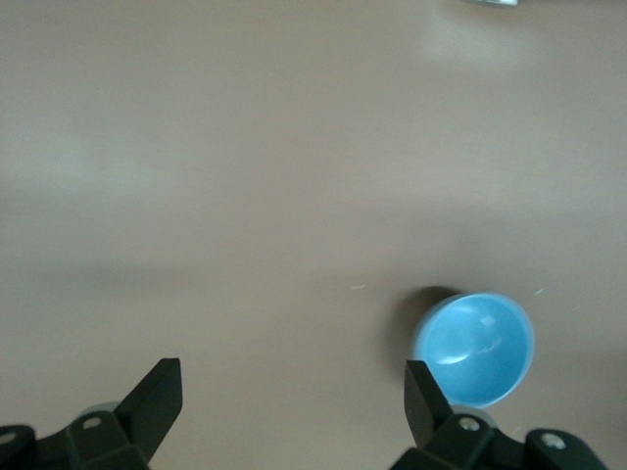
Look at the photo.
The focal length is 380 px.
[request] What's the depth of the point at (287, 305) in this frame, in cm? No need to be exact.
[reply] Around 45 cm.
[request] Could you estimate how far the point at (557, 295) is from the camera, in cm? No need to be exact.
[reply] That's 48 cm.
[request] Report the depth value at the point at (81, 55). Give it in cm. No need to be exact.
[reply] Its depth is about 39 cm.
[request] The point at (242, 33) — depth, in cm? No need to be exact.
[reply] Depth: 40 cm.
[request] depth from camera for the point at (561, 17)
Give it in cm. No need to be exact.
[reply] Looks like 44 cm.
[request] depth from camera for the point at (279, 33)
Give it in cm. No need to be exact.
[reply] Estimated at 41 cm.
